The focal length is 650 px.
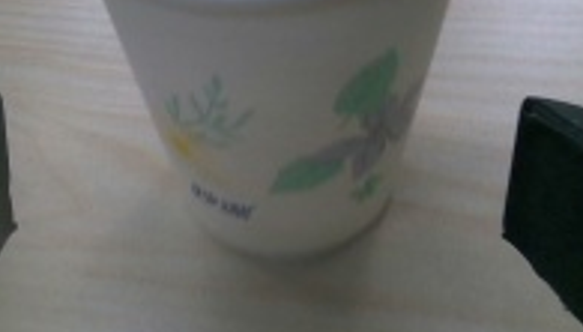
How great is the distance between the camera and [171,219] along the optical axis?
15.3cm

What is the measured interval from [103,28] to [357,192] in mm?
110

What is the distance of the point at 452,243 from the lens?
0.148m

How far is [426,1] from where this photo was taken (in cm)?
9.7

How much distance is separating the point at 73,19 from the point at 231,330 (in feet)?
0.395

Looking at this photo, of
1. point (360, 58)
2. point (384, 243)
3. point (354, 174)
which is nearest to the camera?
point (360, 58)

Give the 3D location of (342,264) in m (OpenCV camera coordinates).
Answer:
(0.010, 0.021, 0.145)

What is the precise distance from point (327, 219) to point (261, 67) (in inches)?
1.93

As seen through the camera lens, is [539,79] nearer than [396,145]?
No

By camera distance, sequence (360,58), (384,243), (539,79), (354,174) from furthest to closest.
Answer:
(539,79) → (384,243) → (354,174) → (360,58)

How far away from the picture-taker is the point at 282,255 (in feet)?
0.477

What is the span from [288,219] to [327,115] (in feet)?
0.106

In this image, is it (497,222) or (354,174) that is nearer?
(354,174)

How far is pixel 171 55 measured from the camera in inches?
3.85

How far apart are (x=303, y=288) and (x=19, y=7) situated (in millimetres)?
140

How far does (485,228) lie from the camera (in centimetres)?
15.0

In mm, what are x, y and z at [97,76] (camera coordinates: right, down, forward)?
(-57, -26, 185)

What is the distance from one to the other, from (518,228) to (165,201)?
82mm

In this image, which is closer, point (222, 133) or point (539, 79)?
point (222, 133)

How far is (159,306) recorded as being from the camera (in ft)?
0.459

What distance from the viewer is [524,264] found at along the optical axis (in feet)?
0.475

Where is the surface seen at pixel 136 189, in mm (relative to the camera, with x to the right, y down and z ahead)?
(-39, 6, 159)

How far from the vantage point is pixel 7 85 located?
18.4 centimetres
